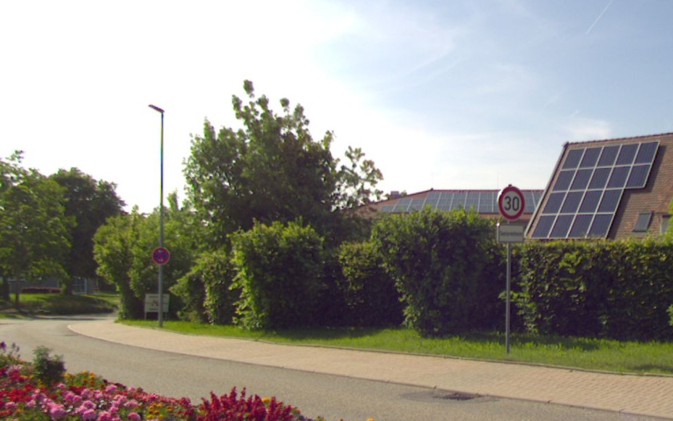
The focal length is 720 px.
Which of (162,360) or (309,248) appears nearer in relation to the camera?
(162,360)

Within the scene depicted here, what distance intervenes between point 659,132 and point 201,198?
23508mm

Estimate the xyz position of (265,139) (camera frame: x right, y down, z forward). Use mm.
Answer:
(-2438, -2419, 26445)

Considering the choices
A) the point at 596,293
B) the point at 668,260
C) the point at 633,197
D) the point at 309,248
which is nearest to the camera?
the point at 668,260

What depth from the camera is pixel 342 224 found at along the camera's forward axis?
2704cm

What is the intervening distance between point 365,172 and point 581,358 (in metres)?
17.8

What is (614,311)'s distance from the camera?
1497 cm

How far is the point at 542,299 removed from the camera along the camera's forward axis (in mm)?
16417

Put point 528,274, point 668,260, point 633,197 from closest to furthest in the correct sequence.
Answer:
point 668,260 → point 528,274 → point 633,197

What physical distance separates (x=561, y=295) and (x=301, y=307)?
25.5 feet

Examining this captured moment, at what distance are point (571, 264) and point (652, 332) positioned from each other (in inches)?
90.4

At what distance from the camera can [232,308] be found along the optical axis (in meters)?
24.4

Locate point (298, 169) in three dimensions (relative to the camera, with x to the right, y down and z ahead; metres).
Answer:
(-1.36, -1.51, 28.28)

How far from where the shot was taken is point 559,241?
16474 millimetres

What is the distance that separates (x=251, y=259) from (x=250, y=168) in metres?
9.03

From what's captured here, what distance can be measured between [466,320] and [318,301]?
680cm

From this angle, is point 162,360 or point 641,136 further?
point 641,136

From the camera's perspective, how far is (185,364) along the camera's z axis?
15049 mm

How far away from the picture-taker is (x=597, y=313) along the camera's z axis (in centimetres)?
1529

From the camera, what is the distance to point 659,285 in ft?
46.4

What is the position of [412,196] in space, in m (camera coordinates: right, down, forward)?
(6.67, -1.24, 62.44)

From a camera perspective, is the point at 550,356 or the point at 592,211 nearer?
the point at 550,356

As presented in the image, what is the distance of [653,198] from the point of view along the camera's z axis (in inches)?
1299
